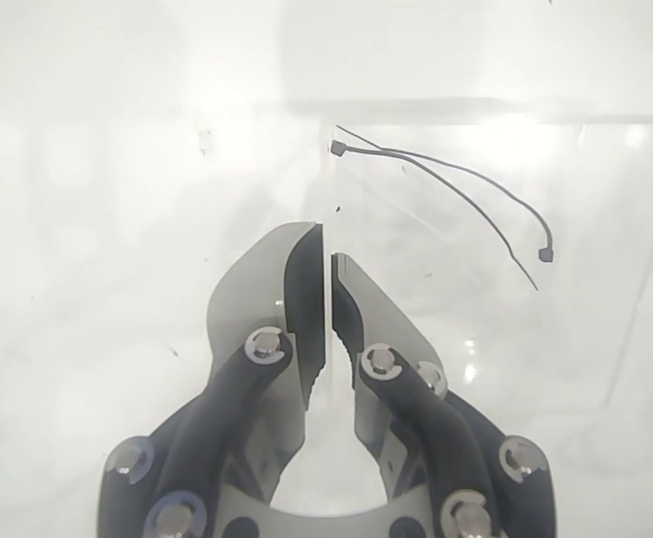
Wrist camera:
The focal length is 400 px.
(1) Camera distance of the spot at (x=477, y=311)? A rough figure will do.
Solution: Around 7 inches.
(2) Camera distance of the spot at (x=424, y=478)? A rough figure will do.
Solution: Around 3 inches.
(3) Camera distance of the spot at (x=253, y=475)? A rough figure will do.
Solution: Around 3 inches.
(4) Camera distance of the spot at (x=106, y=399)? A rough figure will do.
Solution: Around 8 inches.
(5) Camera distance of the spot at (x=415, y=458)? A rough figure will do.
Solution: Around 3 inches.
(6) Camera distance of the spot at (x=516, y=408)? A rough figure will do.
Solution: Around 8 inches.
